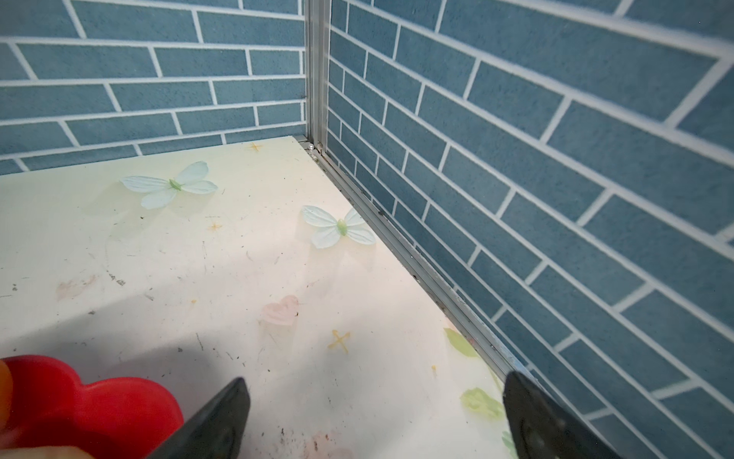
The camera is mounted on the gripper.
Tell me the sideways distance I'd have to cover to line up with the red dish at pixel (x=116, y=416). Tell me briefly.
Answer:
Should be 6 in left.
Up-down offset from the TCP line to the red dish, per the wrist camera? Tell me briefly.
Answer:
Roughly 3 in down.
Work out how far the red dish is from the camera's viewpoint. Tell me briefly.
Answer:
Roughly 6 in from the viewpoint.
